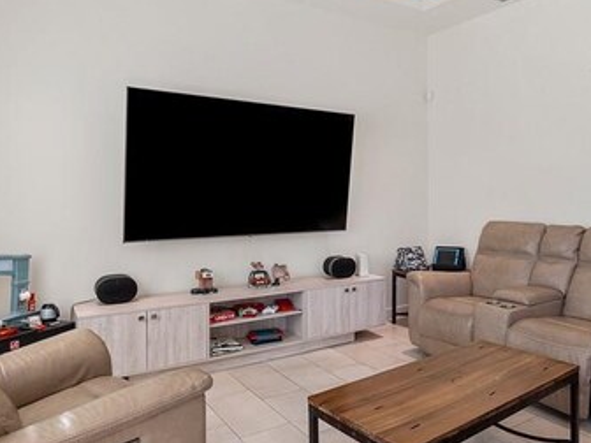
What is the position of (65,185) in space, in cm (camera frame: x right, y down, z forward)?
(-147, -24, 374)

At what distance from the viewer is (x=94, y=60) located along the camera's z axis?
376 cm

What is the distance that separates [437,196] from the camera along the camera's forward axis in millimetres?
5058

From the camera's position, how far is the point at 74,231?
3.76 m

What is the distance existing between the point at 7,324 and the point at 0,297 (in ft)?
1.19

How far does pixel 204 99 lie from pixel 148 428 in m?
2.59

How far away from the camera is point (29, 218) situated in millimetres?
3640

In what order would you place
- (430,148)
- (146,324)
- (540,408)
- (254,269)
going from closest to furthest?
(540,408), (146,324), (254,269), (430,148)

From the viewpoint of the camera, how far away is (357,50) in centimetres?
471

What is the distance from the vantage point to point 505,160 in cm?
429

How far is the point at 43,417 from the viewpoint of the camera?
2046 mm

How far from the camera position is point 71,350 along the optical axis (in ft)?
7.92

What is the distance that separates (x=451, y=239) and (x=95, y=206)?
3.08 metres

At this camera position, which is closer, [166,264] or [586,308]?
[586,308]

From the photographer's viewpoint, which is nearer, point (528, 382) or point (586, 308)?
point (528, 382)

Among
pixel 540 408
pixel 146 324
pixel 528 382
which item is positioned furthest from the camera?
pixel 146 324

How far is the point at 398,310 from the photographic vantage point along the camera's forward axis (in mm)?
5021

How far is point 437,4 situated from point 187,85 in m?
2.17

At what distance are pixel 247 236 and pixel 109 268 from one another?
39.2 inches

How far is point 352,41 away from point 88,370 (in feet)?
11.5

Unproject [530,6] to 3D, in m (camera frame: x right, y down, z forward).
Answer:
(1.94, -1.79, 4.00)

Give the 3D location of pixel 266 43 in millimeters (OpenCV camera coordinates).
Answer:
(-207, -1460, 4323)

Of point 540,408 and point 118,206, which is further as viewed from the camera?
point 118,206
